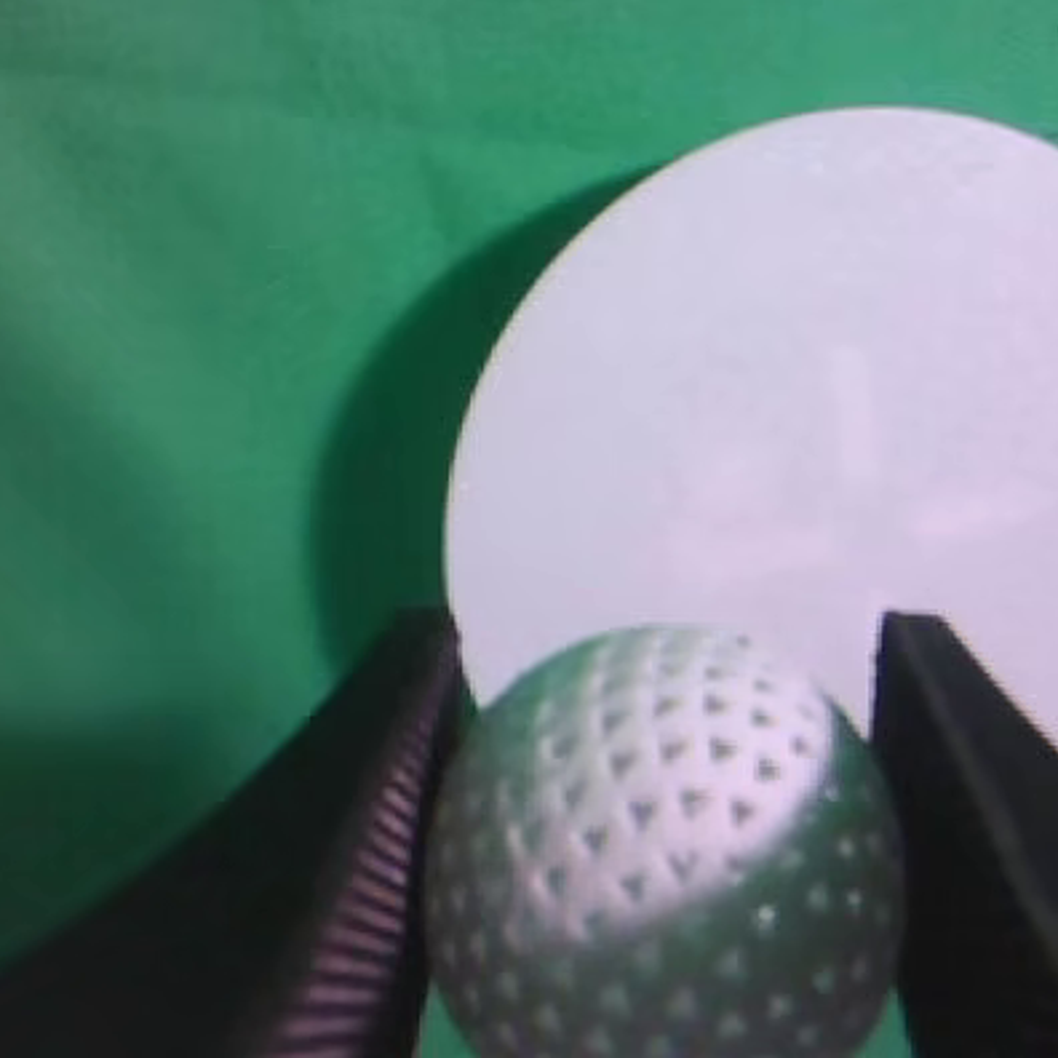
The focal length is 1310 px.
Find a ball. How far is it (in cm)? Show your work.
Position in the image: (666, 842)
Edges: (428, 842), (899, 842)
Size in pixels = 899 - 428 = 471 px
True size ≈ 3.5 cm
Depth = focal length × true size / size in pixels = 1310 × 3.5 / 471 = 9.7 cm
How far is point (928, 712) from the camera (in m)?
0.10
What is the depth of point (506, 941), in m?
0.09
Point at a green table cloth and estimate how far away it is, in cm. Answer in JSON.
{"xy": [215, 89], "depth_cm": 19.4}
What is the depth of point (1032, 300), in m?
0.19
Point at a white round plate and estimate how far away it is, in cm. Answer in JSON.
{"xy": [874, 362], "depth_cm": 18.9}
